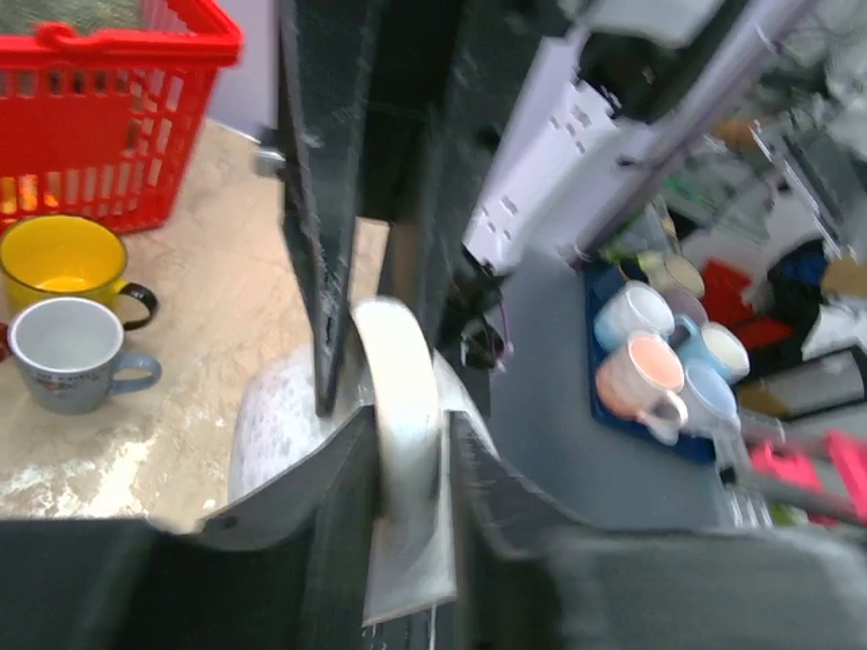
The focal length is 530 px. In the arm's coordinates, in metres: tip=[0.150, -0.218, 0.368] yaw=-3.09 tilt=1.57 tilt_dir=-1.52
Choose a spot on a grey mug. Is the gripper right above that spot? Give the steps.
Grey mug: at (64, 339)
Spot straight below the gripper: (413, 416)
Error right in the picture ≈ -0.189 m
Error up in the picture ≈ 0.194 m
Picture right, in the arm's axes = (cos(yaw), sin(yaw)) = (cos(-3.09), sin(-3.09)) = (-0.999, -0.052)
Picture up, in the arm's axes = (-sin(yaw), cos(yaw)) = (0.052, -0.999)
Move = error right × picture right + error up × picture up = -0.189 × (-0.999, -0.052) + 0.194 × (0.052, -0.999) = (0.199, -0.184) m
New position = tip + move = (0.150, -0.218) + (0.199, -0.184) = (0.349, -0.402) m
Length of the move = √(0.199² + (-0.184)²) = 0.271 m
Lined up (within 0.02 m)? 0.271 ≥ 0.02, so no
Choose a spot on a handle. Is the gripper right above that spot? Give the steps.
Handle: at (128, 362)
Spot straight below the gripper: (413, 416)
Error right in the picture ≈ -0.137 m
Error up in the picture ≈ 0.179 m
Picture right, in the arm's axes = (cos(yaw), sin(yaw)) = (cos(-3.09), sin(-3.09)) = (-0.999, -0.052)
Picture up, in the arm's axes = (-sin(yaw), cos(yaw)) = (0.052, -0.999)
Move = error right × picture right + error up × picture up = -0.137 × (-0.999, -0.052) + 0.179 × (0.052, -0.999) = (0.146, -0.172) m
New position = tip + move = (0.150, -0.218) + (0.146, -0.172) = (0.296, -0.390) m
Length of the move = √(0.146² + (-0.172)²) = 0.226 m
Lined up (within 0.02 m)? 0.226 ≥ 0.02, so no
